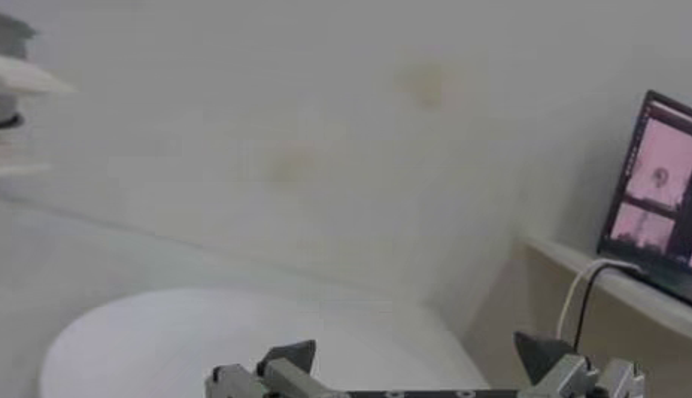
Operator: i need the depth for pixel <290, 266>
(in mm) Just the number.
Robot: 736
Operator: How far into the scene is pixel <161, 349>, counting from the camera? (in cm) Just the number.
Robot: 41.3
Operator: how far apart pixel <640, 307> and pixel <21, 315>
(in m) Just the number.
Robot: 0.584
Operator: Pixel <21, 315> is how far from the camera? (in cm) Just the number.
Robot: 42.4
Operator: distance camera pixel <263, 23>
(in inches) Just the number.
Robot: 27.2
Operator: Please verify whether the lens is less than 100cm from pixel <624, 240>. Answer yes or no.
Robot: Yes.
